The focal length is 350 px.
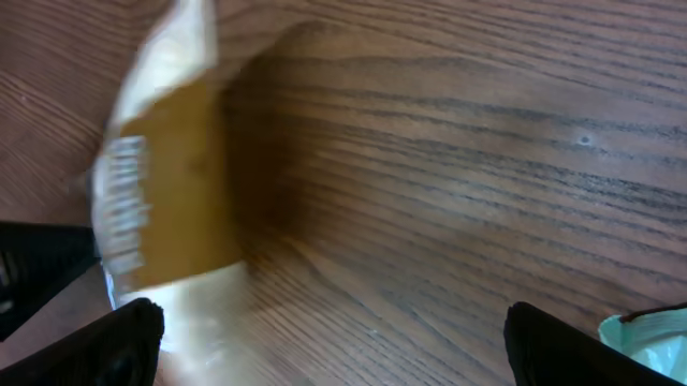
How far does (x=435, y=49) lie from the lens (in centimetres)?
16.5

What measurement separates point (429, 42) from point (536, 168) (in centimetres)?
7.6

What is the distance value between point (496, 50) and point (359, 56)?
0.218ft

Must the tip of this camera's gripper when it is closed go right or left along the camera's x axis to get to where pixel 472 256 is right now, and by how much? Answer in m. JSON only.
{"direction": "right", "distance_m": 0.061}

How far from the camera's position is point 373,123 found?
0.179 m

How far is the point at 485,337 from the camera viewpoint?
15.9cm

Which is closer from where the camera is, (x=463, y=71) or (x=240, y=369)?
(x=463, y=71)

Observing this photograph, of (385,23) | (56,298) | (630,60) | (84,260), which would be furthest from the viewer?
(56,298)

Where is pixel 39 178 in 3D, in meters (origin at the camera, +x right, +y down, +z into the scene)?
(-0.286, -0.012, 0.328)

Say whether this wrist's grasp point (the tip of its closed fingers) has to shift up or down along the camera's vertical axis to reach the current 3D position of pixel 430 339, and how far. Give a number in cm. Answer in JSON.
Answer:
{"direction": "down", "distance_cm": 3.8}

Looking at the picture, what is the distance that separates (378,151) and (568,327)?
11.9 cm

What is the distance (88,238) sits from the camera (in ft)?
0.757

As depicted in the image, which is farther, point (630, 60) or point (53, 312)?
point (53, 312)

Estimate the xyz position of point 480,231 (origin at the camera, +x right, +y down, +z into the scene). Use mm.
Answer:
(64, 18, 158)

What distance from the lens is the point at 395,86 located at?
0.174 m

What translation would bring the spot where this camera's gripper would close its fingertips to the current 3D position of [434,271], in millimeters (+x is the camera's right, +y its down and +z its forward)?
(45, 4, 73)

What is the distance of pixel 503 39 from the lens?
15.2 centimetres

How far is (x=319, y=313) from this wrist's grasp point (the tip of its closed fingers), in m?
0.108

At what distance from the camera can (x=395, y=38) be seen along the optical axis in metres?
0.173

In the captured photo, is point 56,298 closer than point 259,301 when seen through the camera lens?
No

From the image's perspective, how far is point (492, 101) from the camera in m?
0.155

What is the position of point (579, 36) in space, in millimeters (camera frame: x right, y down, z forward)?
(97, -63, 140)

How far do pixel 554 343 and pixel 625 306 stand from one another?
9.1 centimetres

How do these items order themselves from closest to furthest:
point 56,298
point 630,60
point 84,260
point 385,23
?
point 630,60 < point 385,23 < point 84,260 < point 56,298

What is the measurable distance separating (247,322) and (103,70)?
0.758ft

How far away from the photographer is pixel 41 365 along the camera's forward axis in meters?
0.060

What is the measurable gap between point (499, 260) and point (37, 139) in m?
0.406
